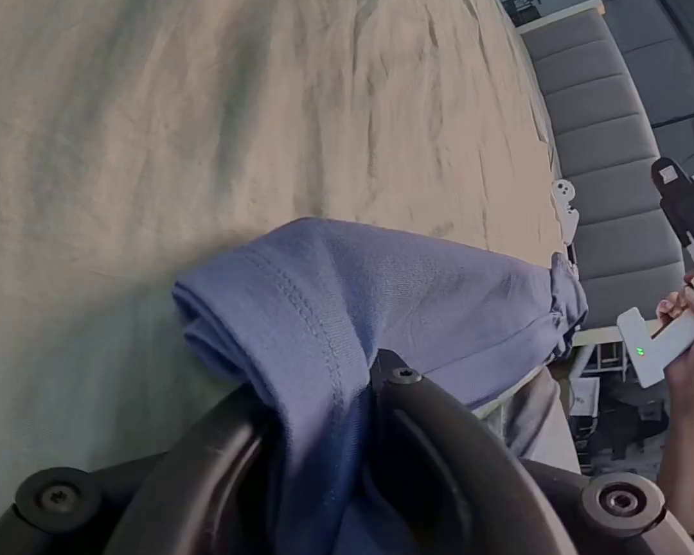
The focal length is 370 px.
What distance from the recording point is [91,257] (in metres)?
0.075

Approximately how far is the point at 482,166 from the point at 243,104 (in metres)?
0.280

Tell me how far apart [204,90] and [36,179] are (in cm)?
6.2

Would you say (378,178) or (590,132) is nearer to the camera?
(378,178)

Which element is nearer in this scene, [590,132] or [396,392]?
[396,392]

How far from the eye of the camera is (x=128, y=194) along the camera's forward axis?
0.273 ft

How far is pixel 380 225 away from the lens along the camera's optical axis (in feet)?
0.583

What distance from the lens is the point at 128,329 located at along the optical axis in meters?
0.083

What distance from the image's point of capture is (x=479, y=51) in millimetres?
426

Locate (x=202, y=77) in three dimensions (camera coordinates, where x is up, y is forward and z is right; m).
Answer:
(0.064, 0.101, -0.048)

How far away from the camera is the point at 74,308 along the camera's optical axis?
7.1 cm

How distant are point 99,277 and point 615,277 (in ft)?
3.862

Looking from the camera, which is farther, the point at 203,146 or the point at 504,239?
the point at 504,239

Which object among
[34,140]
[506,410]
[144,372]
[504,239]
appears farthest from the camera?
[506,410]

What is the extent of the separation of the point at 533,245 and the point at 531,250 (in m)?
0.013

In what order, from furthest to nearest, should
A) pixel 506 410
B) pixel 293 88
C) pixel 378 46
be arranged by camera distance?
pixel 506 410 > pixel 378 46 > pixel 293 88

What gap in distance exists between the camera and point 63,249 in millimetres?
70

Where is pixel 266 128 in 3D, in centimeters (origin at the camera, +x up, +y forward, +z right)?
(5.3, 12.2, -3.0)

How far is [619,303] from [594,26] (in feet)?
3.216

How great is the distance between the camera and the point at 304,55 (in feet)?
0.459

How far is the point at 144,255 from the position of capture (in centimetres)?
8.7

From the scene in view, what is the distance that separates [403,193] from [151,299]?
0.149 meters

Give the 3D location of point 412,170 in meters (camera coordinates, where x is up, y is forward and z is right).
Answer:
(0.063, 0.209, 0.039)
